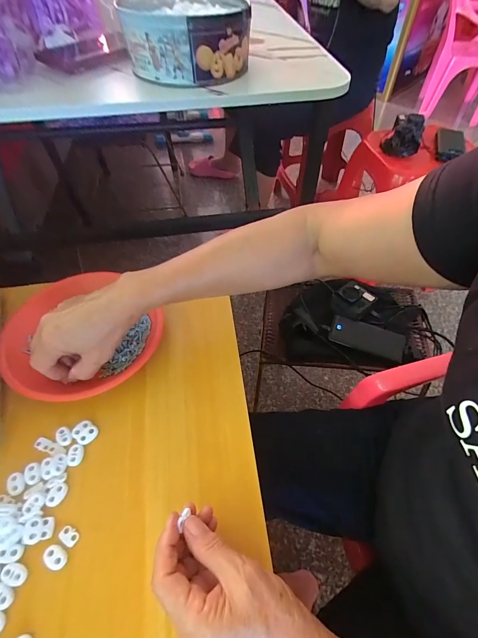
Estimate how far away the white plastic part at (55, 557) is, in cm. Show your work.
Edge pixels: (55, 544), (55, 571)
Actual size ≈ 2.5 cm
Apparent size = 571 - 544 = 27 px
Focal length ≈ 310 px
Distance from the camera = focal length × actual size / apparent size = 310 × 2.5 / 27 = 28.7 cm
